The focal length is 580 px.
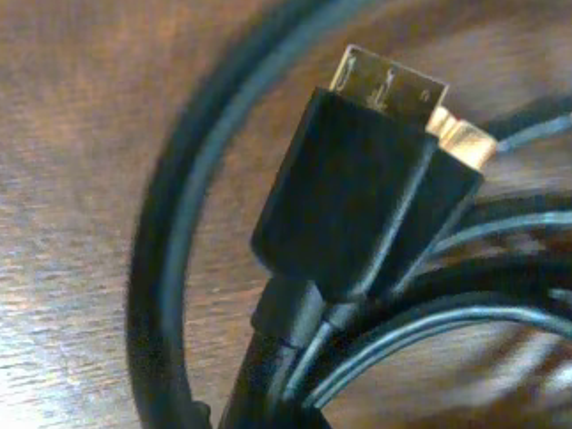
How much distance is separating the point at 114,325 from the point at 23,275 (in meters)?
0.022

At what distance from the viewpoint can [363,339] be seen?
0.116m

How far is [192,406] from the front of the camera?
0.288ft

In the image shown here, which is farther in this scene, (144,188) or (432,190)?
(144,188)

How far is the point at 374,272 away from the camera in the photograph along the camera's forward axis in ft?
0.272

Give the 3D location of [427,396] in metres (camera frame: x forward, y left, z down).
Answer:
(0.135, -0.033, 0.043)

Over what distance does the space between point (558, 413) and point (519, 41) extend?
0.088 meters

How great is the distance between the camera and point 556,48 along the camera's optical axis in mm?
113

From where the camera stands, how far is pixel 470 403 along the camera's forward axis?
0.137 meters

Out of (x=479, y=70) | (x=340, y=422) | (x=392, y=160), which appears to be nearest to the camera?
(x=392, y=160)

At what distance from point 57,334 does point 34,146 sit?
42 mm

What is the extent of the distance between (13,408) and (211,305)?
0.054 metres

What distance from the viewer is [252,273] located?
12.3 centimetres

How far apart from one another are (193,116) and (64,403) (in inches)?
2.92

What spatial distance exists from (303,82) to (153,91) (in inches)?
1.13

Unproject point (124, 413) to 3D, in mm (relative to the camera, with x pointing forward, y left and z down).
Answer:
(132, 38, 47)

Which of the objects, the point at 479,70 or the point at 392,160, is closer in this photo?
the point at 392,160

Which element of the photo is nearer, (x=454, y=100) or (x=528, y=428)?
(x=454, y=100)

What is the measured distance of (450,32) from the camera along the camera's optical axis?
0.110m

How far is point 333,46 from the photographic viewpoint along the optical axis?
109mm

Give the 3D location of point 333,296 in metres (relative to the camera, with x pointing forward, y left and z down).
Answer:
(0.083, -0.007, 0.012)

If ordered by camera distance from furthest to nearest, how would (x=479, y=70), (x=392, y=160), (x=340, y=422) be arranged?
(x=340, y=422)
(x=479, y=70)
(x=392, y=160)

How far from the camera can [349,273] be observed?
8.2 centimetres
